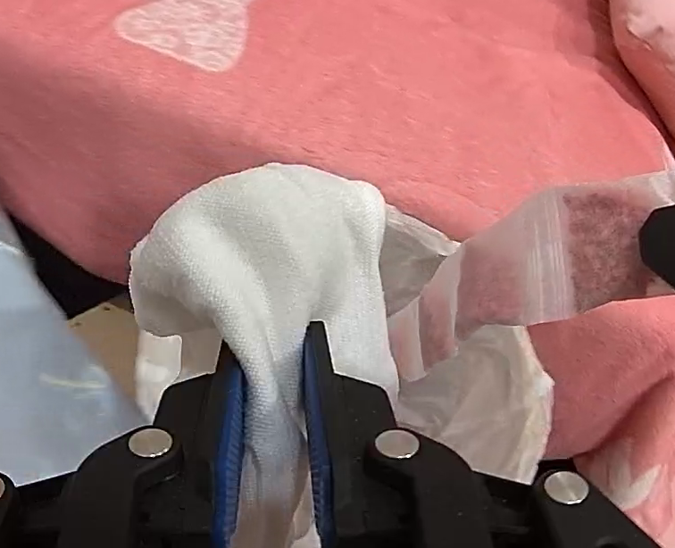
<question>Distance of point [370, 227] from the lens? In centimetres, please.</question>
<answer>13.0</answer>
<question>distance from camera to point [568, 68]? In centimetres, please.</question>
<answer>56.2</answer>
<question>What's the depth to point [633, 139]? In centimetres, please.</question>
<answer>52.3</answer>
